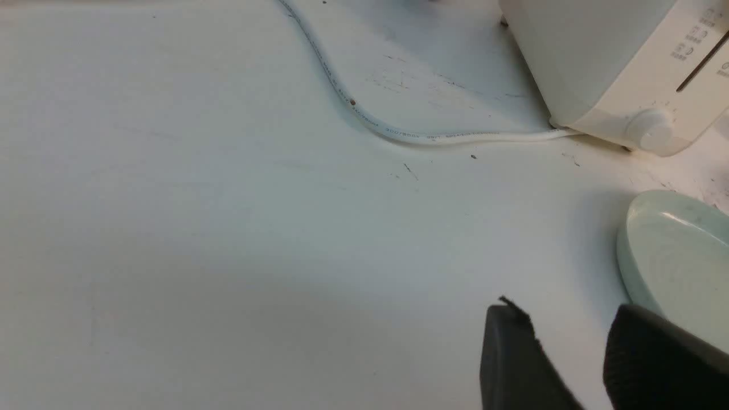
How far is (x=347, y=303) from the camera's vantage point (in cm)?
23.3

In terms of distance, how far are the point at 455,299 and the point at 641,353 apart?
0.529ft

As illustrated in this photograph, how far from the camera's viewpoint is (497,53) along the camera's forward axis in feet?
1.58

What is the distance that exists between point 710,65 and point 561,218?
149 mm

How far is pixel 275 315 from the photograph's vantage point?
0.21 metres

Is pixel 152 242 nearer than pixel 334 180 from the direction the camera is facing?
Yes

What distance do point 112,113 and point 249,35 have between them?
123 millimetres

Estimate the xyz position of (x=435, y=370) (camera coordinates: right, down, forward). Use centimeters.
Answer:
(3.0, 7.1, 22.8)

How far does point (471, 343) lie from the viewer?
0.25 meters

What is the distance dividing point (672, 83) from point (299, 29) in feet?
0.88

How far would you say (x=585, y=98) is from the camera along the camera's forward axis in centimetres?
38.0

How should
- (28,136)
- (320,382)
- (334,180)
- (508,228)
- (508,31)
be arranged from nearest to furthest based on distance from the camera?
(320,382) → (28,136) → (334,180) → (508,228) → (508,31)

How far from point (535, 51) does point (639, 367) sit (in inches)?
15.19

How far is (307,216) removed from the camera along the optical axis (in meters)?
0.26

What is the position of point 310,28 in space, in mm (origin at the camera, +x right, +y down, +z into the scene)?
(-42, -134, 377)

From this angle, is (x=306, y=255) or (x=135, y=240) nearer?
(x=135, y=240)

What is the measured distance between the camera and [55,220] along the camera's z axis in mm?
204

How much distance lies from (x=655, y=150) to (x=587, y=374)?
0.24 metres

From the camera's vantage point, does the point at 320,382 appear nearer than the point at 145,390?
No

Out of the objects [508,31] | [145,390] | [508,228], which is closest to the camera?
[145,390]

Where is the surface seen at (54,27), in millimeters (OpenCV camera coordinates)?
(-167, -99, 276)

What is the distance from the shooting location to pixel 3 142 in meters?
0.22

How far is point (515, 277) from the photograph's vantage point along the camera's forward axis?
28.9 centimetres
